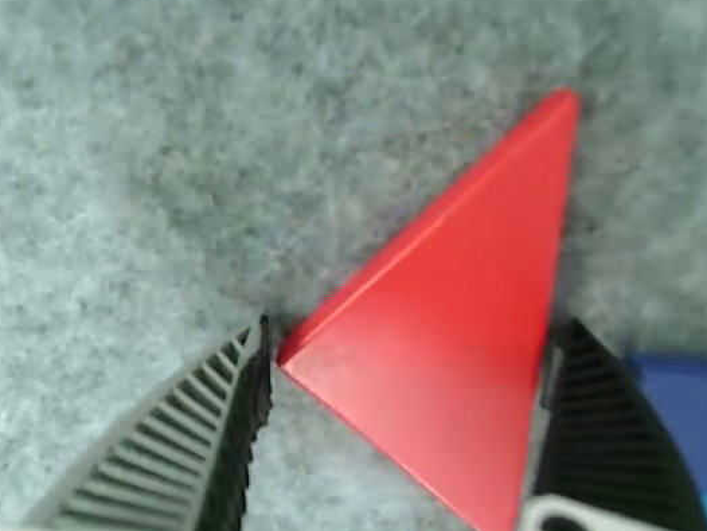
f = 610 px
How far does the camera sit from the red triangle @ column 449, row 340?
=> The red triangle @ column 449, row 340 sits about 11.0 cm away.
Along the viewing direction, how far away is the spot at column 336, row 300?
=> It's about 11.1 cm away.
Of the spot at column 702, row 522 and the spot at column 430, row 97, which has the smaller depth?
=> The spot at column 702, row 522 is closer.
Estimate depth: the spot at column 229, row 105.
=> About 10.1 cm from the camera.
